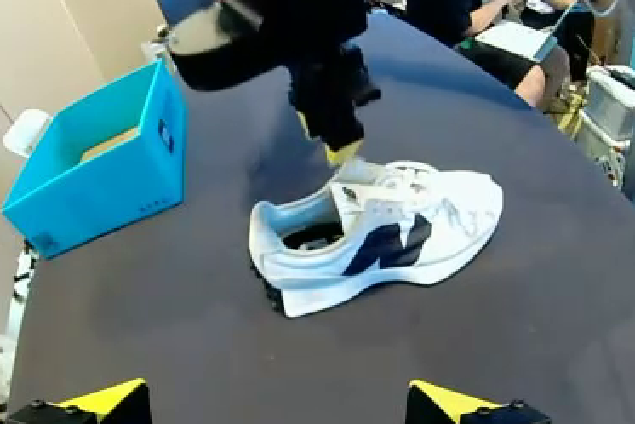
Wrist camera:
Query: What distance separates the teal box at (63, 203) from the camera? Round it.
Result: 0.50m
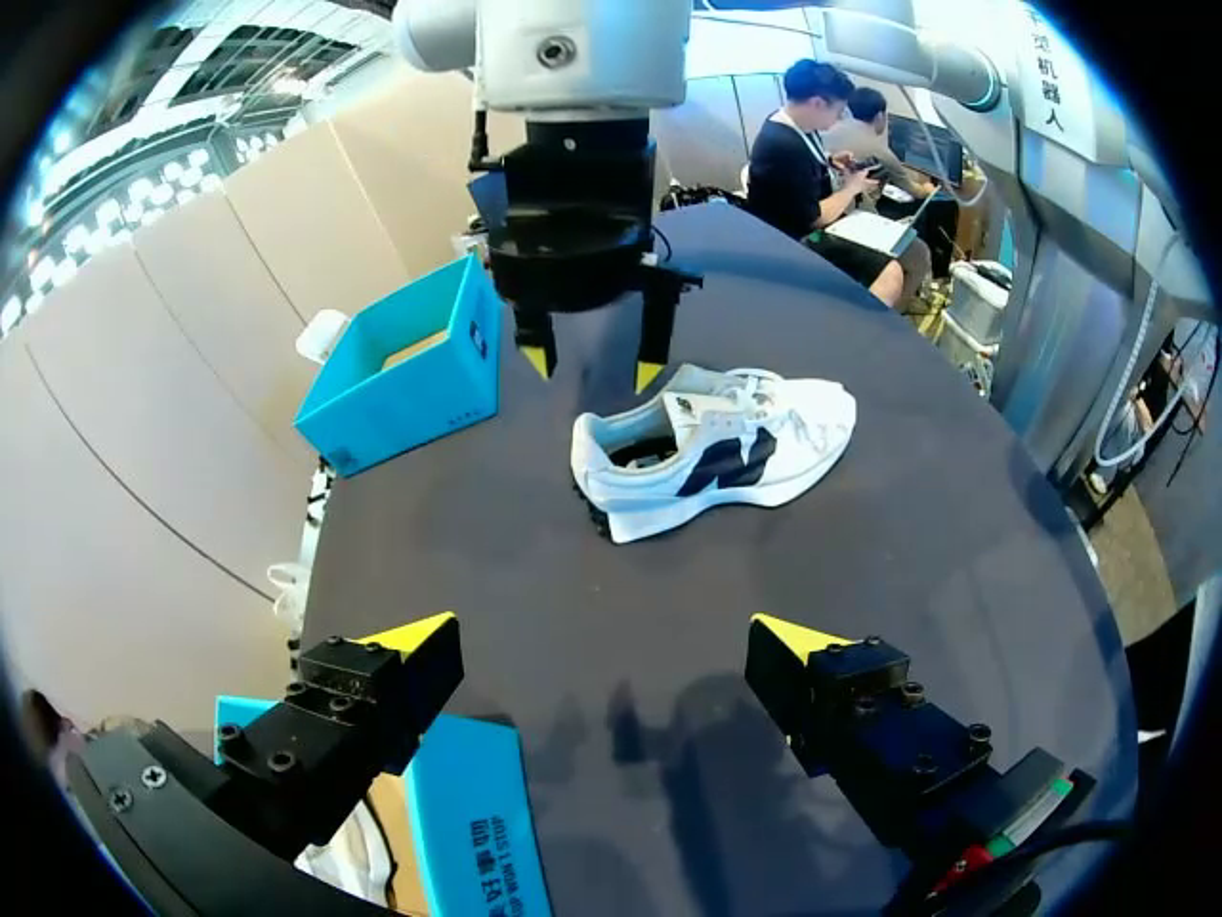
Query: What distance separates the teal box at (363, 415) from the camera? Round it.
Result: 0.50m
